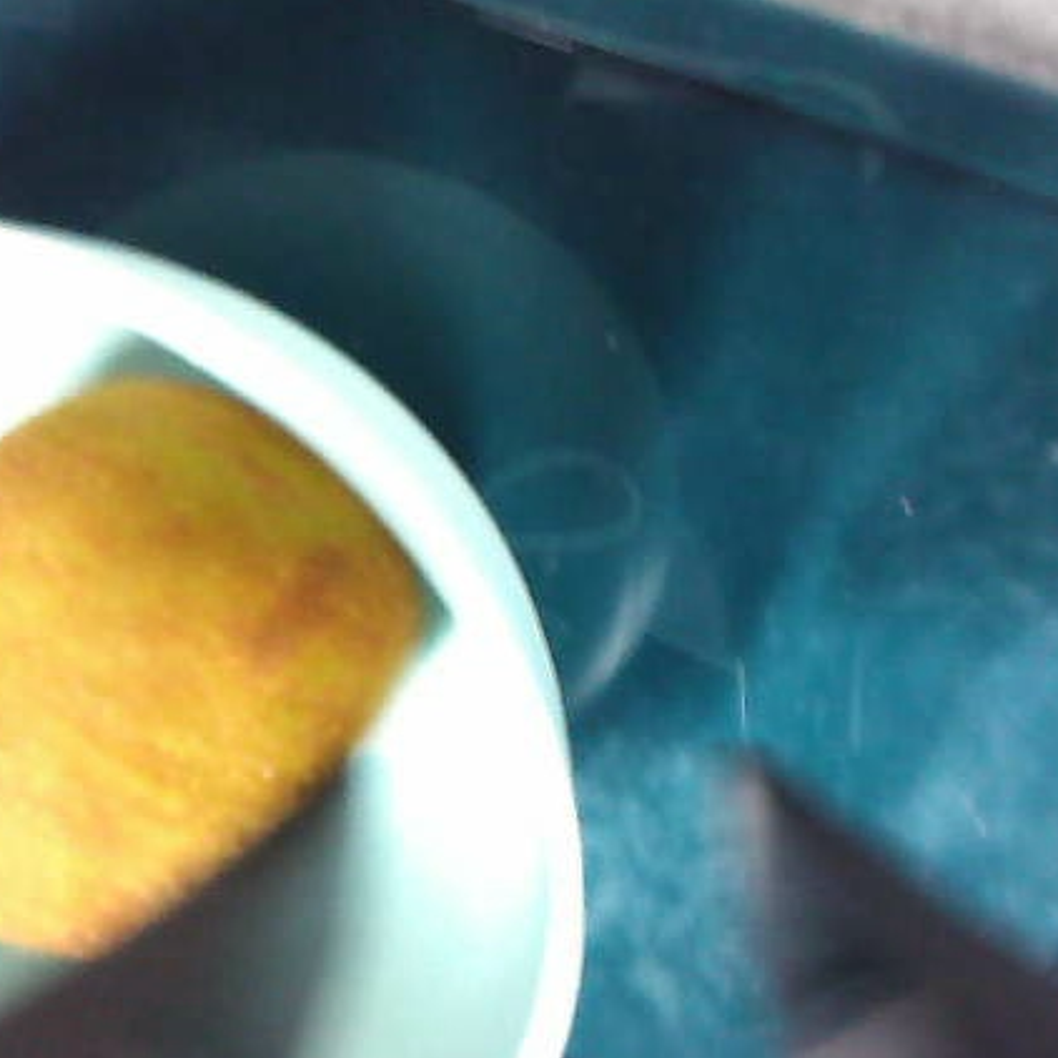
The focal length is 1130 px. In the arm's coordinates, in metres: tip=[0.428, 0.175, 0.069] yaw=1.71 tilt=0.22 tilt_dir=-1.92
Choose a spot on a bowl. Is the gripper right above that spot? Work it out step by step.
Bowl: at (382, 966)
Spot straight below the gripper: (553, 784)
Offset right in the picture: about -0.014 m
Offset up in the picture: about -0.015 m
Picture right, in the arm's axes = (cos(yaw), sin(yaw)) = (cos(1.71), sin(1.71)) = (-0.139, 0.990)
Picture up, in the arm's axes = (-sin(yaw), cos(yaw)) = (-0.990, -0.139)
Move = offset right * picture right + offset up * picture up = -0.014 * (-0.139, 0.990) + (-0.015) * (-0.990, -0.139) = (0.017, -0.012) m
Target = tip + move = (0.428, 0.175) + (0.017, -0.012) = (0.445, 0.163) m
Distance to move = sqrt(0.017^2 + (-0.012)^2) = 0.021 m
Lined up (within 0.02 m)? 0.021 >= 0.02, so no
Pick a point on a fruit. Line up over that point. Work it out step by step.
Fruit: at (141, 623)
Spot straight below the gripper: (553, 784)
Offset right in the picture: about -0.031 m
Offset up in the picture: about 0.027 m
Picture right, in the arm's axes = (cos(yaw), sin(yaw)) = (cos(1.71), sin(1.71)) = (-0.139, 0.990)
Picture up, in the arm's axes = (-sin(yaw), cos(yaw)) = (-0.990, -0.139)
Move = offset right * picture right + offset up * picture up = -0.031 * (-0.139, 0.990) + 0.027 * (-0.990, -0.139) = (-0.022, -0.034) m
Target = tip + move = (0.428, 0.175) + (-0.022, -0.034) = (0.406, 0.141) m
Distance to move = sqrt((-0.022)^2 + (-0.034)^2) = 0.040 m
Already lined up (within 0.02 m)? 0.040 >= 0.02, so no
